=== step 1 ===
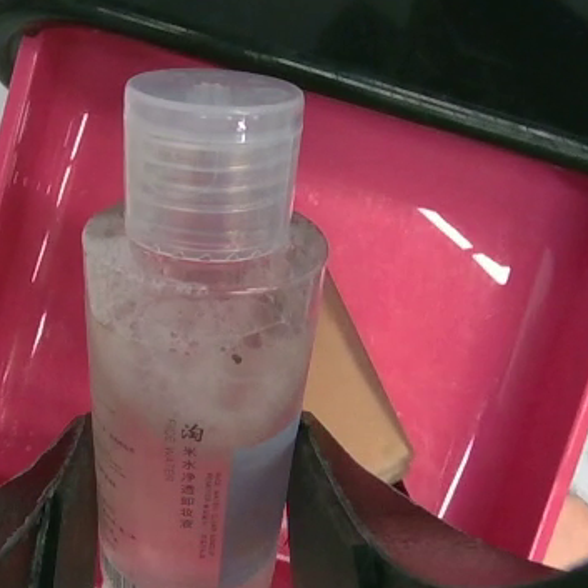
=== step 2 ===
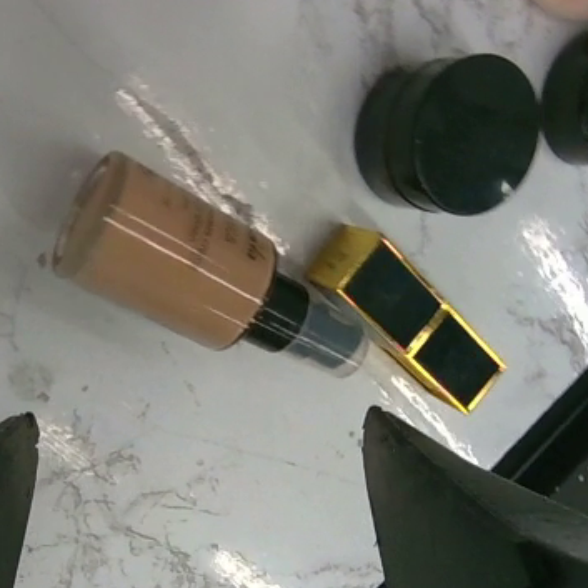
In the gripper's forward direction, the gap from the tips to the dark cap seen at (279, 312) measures 1.7 inches.
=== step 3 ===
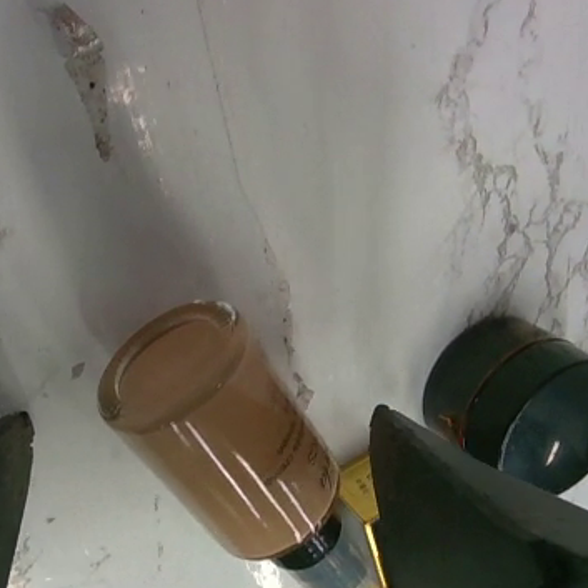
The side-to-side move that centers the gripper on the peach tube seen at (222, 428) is 0.2 inches right.
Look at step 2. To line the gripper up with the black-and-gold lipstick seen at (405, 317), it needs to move 2.6 inches right.
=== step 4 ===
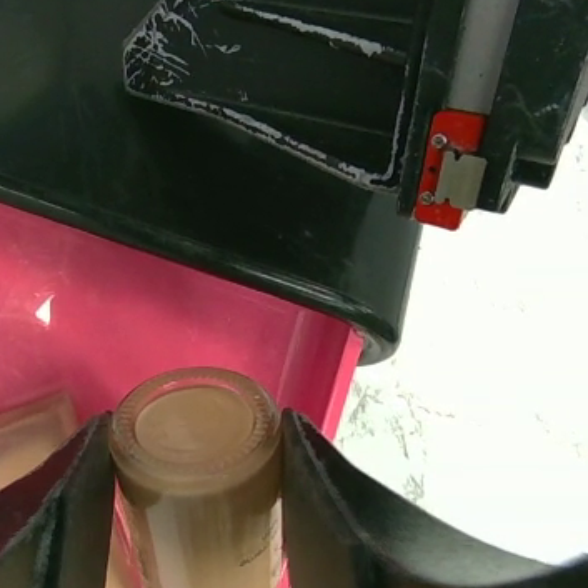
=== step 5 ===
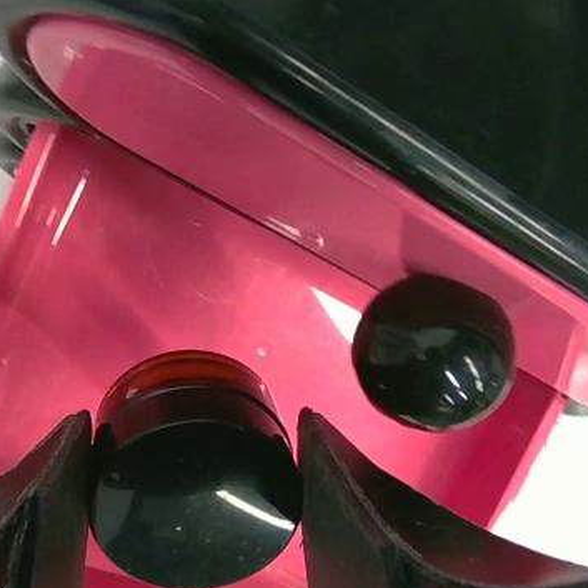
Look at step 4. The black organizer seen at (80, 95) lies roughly 3.6 inches from the fingertips.
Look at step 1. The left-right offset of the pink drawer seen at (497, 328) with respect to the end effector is 3.6 inches right.
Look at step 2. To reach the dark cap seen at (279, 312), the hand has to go right.
